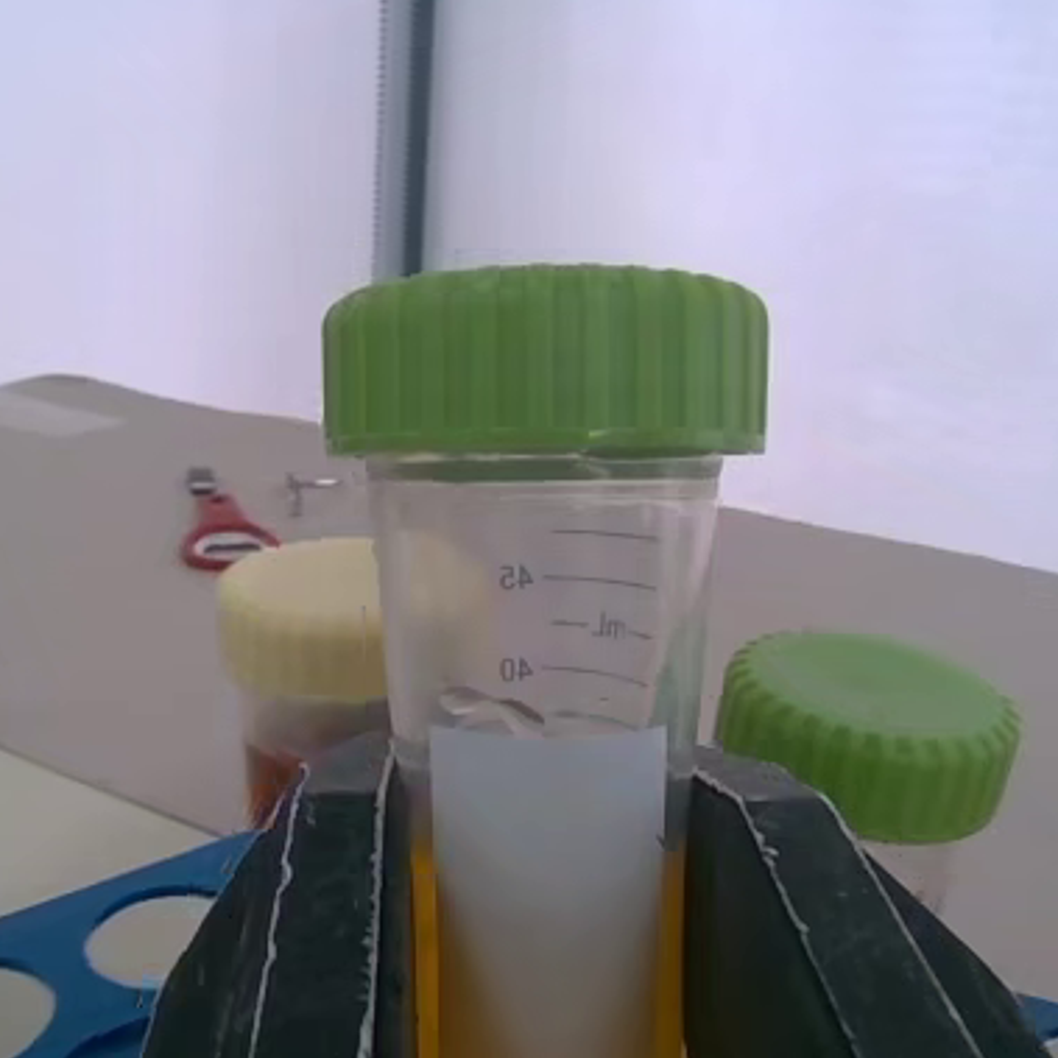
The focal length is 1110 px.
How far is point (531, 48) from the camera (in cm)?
79.8
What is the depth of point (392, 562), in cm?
8.1
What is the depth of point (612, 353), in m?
0.070
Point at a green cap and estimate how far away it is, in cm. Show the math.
Location: (540, 358)
Opposite edges: (325, 360), (766, 360)
Size in the image = 766 - 325 = 441 px
Real size ≈ 3.0 cm
Distance from the camera = focal length · real size / size in the image = 1110 · 3.0 / 441 = 7.6 cm
